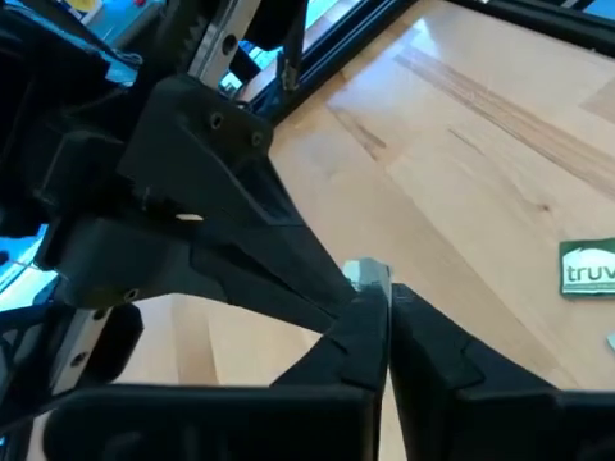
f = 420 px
From the lens, the green Truvia sachet @ x=614, y=268 is about 0.229 metres away.
Of the two, the spot at pixel x=570, y=140 and the spot at pixel x=523, y=59, the one nearest the camera is the spot at pixel x=570, y=140.
The distance from the camera to the spot at pixel x=481, y=58 exceeds that to the spot at pixel x=601, y=83 by 0.093 metres.
